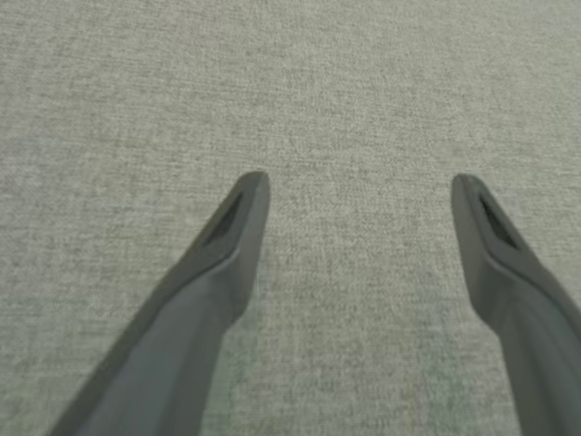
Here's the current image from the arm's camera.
**What's the 3D distance the point at (170, 87) to the point at (71, 252)? Reply in plain English.**
approx 6.2 centimetres

**Which of these two is further from the camera: the point at (555, 392), the point at (71, 252)? Reply in plain English.**
Probably the point at (71, 252).

**which one closer to camera, the point at (560, 313) or the point at (450, 145)? Reply in plain English.**
That would be the point at (560, 313).

**From where this photo was taken, how far away is the point at (365, 414)? Reply in plain English.**
The camera is 10.7 centimetres from the point at (365, 414).

**Give me the range from the camera to the point at (154, 141). Reply in plain English.**
I'd estimate 13.6 centimetres.

**Any idea how far the point at (365, 414) is from the point at (450, 145)? Reply in plain English.**
They're about 9.3 centimetres apart.

**Estimate the true distance between the point at (555, 392) and the point at (154, 141). Reply in plain English.**
Approximately 11.7 centimetres.

